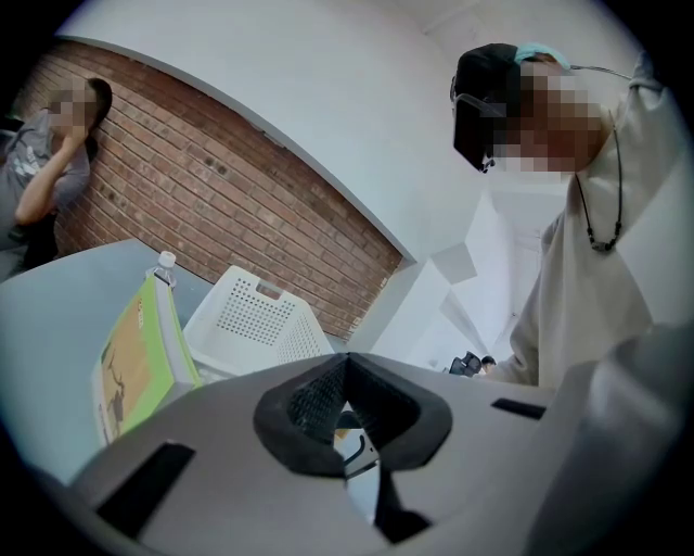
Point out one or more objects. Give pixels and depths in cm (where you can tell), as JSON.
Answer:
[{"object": "basket", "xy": [256, 320], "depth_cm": 46.0}, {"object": "brick wall", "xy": [248, 207], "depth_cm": 59.7}, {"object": "capped bottle", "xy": [163, 264]}, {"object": "seated person", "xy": [42, 163]}]

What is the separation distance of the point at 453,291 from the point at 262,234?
1.450 meters

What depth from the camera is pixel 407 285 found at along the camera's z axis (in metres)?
0.948

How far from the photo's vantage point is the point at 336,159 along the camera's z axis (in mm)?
573

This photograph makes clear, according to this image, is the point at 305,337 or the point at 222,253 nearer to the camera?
the point at 305,337

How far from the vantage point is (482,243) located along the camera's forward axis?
890mm

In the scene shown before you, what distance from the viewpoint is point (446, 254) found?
0.878 m

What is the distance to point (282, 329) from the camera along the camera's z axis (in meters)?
0.504

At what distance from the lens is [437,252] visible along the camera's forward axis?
0.879 m

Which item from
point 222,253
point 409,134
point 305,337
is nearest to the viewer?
point 305,337

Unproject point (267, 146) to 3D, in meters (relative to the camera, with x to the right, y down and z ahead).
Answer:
(-0.342, -0.550, 0.543)

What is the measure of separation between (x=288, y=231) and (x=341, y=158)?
1.272 feet

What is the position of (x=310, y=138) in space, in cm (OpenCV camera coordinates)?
(-14.2, -52.1, 50.4)

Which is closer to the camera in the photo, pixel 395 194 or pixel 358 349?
pixel 395 194

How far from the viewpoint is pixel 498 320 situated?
2725mm

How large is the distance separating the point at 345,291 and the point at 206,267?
710mm

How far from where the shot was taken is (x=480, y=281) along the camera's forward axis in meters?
1.535

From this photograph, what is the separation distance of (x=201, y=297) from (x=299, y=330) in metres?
0.445
